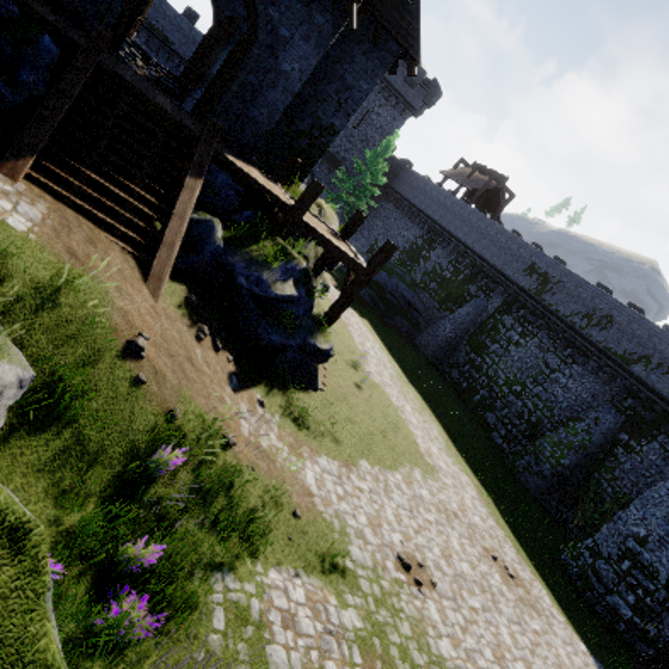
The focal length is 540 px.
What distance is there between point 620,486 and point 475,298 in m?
17.0

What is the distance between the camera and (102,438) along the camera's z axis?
788 cm

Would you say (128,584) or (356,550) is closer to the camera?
(128,584)

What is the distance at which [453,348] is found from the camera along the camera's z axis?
3922 cm

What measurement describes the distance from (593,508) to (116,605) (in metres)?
25.8

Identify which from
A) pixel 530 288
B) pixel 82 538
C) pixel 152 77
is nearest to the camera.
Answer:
pixel 82 538

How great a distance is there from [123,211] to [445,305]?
3406cm

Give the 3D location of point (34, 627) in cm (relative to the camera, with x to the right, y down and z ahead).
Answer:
(-233, 227, 401)

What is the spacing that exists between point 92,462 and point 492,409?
1176 inches

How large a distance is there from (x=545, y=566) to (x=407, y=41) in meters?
19.3

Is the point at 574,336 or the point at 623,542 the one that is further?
the point at 574,336

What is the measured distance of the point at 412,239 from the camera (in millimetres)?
50582

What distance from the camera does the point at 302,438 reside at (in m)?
14.0

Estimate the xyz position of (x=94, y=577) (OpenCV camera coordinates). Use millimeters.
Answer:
(-3032, 3079, 6583)

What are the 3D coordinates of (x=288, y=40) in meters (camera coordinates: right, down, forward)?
(-1.31, -8.10, 15.49)

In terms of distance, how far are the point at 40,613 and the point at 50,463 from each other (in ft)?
10.9

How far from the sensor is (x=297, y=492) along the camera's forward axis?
11617 millimetres

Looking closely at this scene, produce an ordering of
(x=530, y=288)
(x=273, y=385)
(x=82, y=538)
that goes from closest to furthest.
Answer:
(x=82, y=538)
(x=273, y=385)
(x=530, y=288)

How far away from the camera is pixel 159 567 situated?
721cm

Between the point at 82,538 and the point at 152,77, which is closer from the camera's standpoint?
the point at 82,538

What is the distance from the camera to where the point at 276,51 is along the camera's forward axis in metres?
15.5

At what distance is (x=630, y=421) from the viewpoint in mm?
27552

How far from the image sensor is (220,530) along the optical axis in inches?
351
